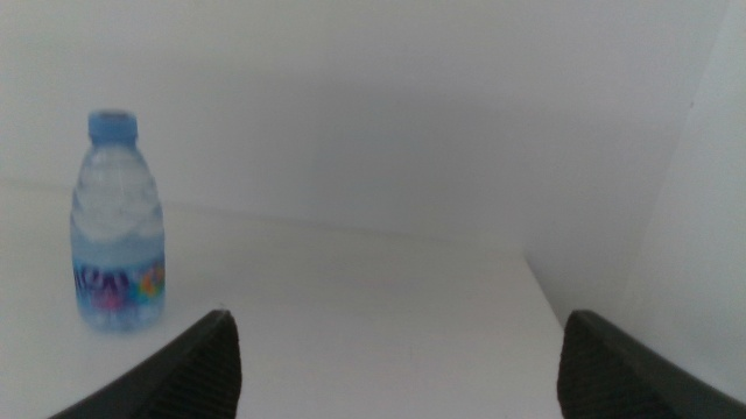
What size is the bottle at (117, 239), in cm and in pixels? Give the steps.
Actual size: about 16.6 cm
Endpoints: (117, 111), (117, 329)
Size in the image = 329 - 111 = 218 px
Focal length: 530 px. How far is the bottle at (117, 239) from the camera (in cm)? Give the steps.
Depth = focal length * actual size / size in the image = 530 * 16.6 / 218 = 40.4 cm
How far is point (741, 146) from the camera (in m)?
0.51
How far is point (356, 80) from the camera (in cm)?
59.4
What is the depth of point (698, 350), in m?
0.53
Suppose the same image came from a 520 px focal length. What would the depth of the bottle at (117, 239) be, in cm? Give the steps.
Depth = focal length * actual size / size in the image = 520 * 16.6 / 218 = 39.6 cm
